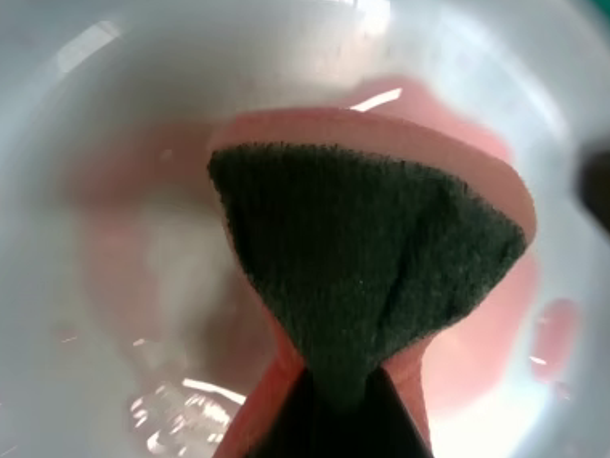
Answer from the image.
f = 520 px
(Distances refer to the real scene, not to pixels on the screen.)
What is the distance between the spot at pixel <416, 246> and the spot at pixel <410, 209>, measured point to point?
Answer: Approximately 0.6 centimeters.
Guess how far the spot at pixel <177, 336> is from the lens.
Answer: Approximately 12.7 centimeters.
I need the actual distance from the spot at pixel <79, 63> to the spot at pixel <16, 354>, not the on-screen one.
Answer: Approximately 6.6 centimeters.
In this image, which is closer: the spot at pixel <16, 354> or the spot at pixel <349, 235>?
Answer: The spot at pixel <349, 235>.
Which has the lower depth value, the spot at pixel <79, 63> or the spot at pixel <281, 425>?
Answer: The spot at pixel <281, 425>.
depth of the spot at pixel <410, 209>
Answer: Approximately 7.4 centimeters.
